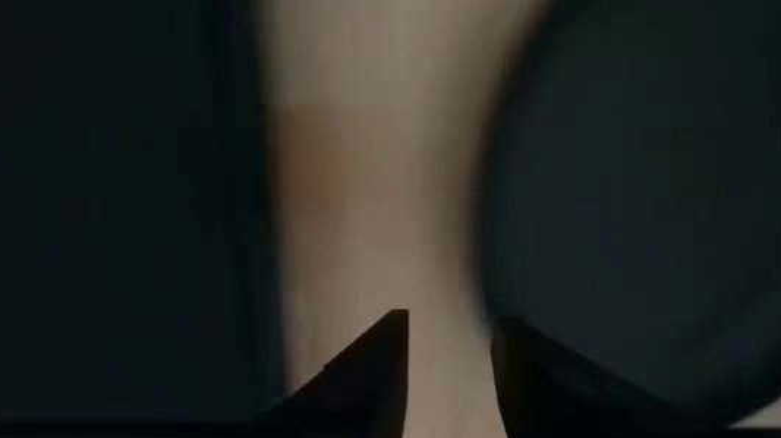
Question: Estimate the vertical offset, in the end effector's frame, from the end-effector axis to the plate at x=674, y=177. Answer in a sentence.
Answer: Go 15mm up.

Question: Estimate the vertical offset, in the end effector's frame, from the end-effector axis to the tray at x=90, y=177. Answer in a sentence.
Answer: Go 27mm up.

Question: Horizontal alignment with the plate at x=674, y=177 requires moving which way, left or right? Tell me briefly.
Answer: Right.

Question: How far ahead of the fingertips is the tray at x=90, y=177, measured along the gripper's pointing direction? Tell me briefly.
Answer: 52mm in the pointing direction.

Question: What's the horizontal offset of the tray at x=90, y=177 from the tool tip in this view? Reply in plain English.
Answer: 114mm to the left to line up with the tray at x=90, y=177.

